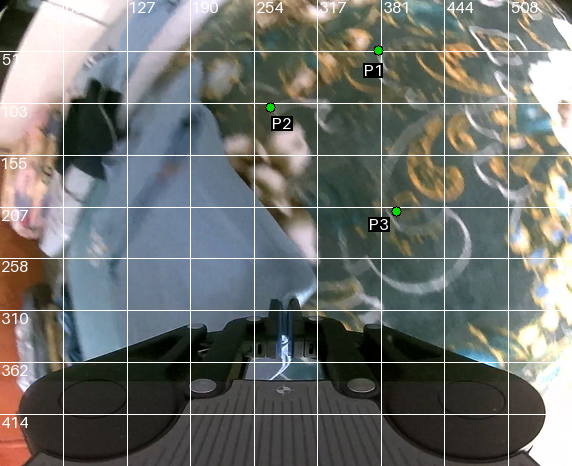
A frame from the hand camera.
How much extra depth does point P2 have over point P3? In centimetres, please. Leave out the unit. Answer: 6.8
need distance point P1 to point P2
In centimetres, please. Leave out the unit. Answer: 11.8
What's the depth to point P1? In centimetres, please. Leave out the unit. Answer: 17.8
